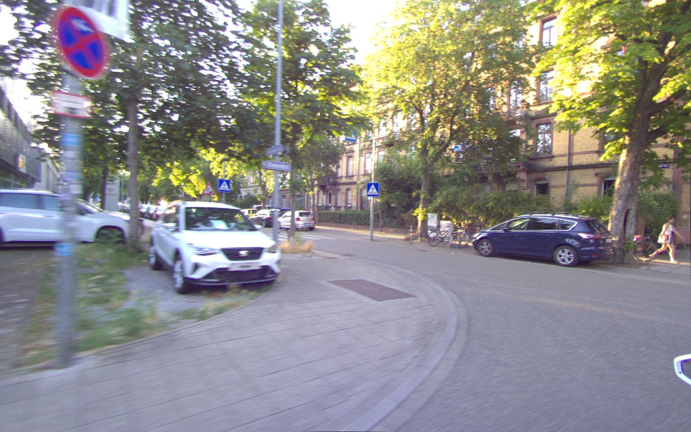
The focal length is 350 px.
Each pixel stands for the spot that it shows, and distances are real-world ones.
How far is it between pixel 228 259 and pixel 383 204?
2066 cm

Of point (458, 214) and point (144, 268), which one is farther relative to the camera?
point (458, 214)

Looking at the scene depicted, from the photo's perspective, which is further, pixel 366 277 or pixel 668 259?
pixel 668 259

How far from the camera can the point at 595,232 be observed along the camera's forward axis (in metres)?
11.2

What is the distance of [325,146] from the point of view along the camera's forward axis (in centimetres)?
2587

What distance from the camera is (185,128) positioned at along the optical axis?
10.2 meters

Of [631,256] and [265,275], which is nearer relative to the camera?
[265,275]

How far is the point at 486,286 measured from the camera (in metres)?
7.64

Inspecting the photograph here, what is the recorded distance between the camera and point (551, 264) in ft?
38.2

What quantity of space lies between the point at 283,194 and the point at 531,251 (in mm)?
45878

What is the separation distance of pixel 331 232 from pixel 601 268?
48.2 ft

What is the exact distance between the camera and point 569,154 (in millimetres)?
22492

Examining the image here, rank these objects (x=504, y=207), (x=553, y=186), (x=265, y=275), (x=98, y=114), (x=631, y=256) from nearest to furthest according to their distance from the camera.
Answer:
(x=265, y=275) < (x=98, y=114) < (x=631, y=256) < (x=504, y=207) < (x=553, y=186)

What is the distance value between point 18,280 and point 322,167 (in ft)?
76.4

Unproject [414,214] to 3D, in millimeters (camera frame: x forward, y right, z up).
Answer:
(23872, 4451, 285)

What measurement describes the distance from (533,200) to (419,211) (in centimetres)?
570

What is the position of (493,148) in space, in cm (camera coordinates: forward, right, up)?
(1893, 776, 357)

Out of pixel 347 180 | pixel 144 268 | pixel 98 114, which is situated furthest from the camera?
pixel 347 180

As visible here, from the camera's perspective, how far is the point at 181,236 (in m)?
6.03

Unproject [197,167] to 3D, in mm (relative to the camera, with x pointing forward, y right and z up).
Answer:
(45554, -19385, 6315)

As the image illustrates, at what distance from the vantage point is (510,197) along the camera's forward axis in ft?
60.7

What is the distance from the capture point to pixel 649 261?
12.2 metres

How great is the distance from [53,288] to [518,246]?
13.0 meters
